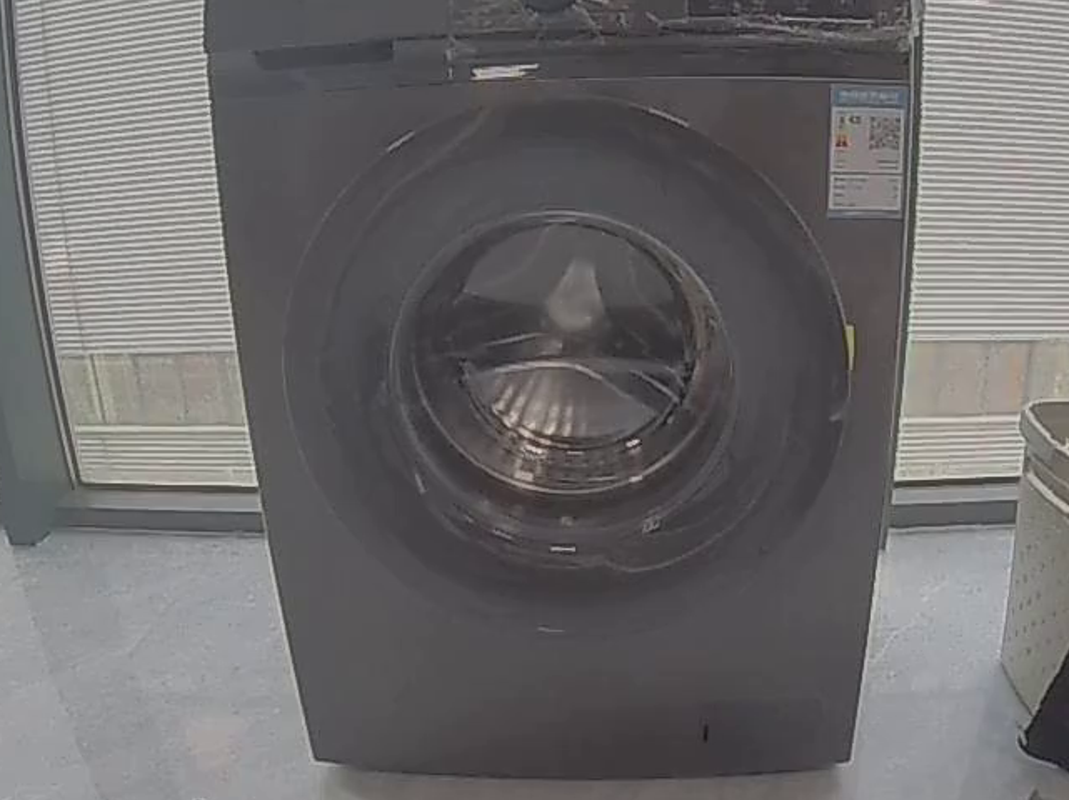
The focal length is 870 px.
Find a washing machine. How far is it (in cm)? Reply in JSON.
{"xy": [562, 200], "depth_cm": 65.3}
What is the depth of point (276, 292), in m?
0.695
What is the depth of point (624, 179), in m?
0.660
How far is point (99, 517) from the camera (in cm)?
139.6
